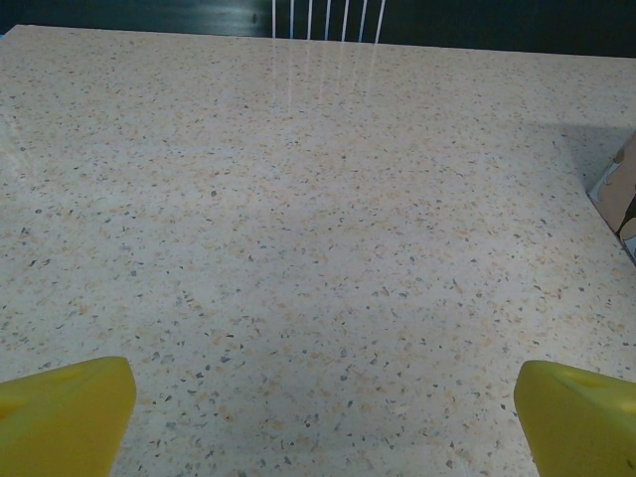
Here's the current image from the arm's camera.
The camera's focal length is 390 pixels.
(1) How big is the sideways gap from the hand to the tin seen at x=621, y=190, and which way? Answer in inches.
Solution: 7.3 to the right
